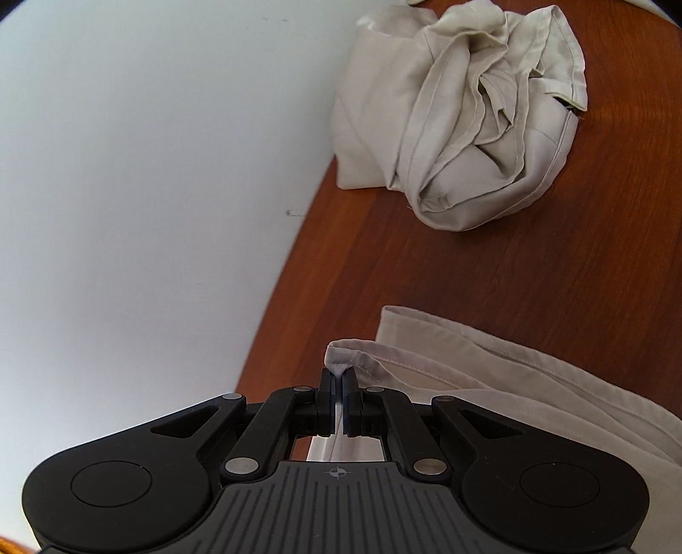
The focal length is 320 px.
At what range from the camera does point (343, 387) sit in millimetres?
108

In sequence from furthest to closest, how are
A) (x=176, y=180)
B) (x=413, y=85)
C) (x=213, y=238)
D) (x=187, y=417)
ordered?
(x=213, y=238), (x=176, y=180), (x=413, y=85), (x=187, y=417)

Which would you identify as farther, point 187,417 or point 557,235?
point 557,235

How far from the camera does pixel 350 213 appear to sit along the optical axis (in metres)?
0.307

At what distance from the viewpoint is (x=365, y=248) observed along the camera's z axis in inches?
10.96

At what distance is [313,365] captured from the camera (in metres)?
0.293

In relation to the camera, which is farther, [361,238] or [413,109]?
[361,238]

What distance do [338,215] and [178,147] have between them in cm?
18.0

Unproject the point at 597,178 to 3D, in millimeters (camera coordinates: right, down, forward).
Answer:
(153, -62, 139)

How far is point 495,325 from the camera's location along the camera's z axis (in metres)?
0.174

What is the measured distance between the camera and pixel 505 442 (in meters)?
0.059

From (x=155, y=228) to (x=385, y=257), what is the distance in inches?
9.19

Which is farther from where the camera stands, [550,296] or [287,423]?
[550,296]

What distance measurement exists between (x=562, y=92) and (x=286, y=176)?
28.6 cm

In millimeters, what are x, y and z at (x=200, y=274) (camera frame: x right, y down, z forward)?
(-157, -5, 336)

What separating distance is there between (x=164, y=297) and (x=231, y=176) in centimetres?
15.4

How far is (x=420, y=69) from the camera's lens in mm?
184

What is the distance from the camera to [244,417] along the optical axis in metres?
0.080

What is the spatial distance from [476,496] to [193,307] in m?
0.359

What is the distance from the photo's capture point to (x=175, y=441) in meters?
0.058

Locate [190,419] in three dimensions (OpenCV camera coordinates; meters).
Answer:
(-0.040, 0.037, 0.072)

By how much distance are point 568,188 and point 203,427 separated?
21.4 cm

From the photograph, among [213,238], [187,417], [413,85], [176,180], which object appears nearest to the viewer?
[187,417]
